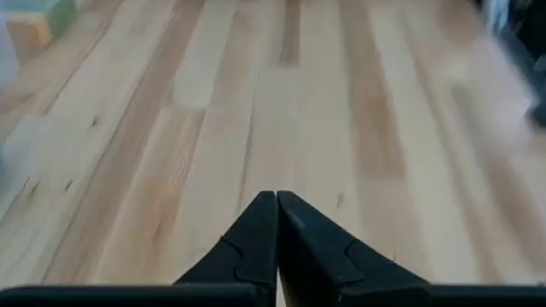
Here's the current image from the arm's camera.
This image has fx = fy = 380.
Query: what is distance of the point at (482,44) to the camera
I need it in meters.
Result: Close to 0.458m.
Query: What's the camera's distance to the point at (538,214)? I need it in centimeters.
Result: The depth is 29.4cm.
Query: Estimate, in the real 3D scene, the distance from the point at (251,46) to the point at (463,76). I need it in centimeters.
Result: I'd say 23.2cm.
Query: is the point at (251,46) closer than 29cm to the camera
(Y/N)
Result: N
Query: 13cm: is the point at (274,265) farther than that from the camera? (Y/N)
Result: N
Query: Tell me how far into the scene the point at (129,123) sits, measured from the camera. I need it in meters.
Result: About 0.350m from the camera.
